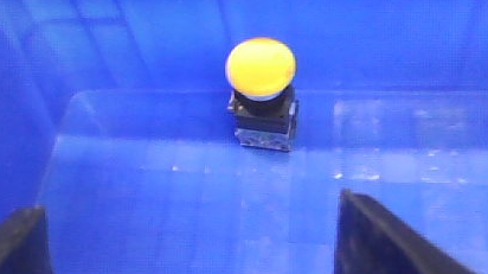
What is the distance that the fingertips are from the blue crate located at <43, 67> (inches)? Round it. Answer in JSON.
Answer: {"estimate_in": 12}
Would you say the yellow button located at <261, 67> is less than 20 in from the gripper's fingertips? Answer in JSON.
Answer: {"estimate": true}
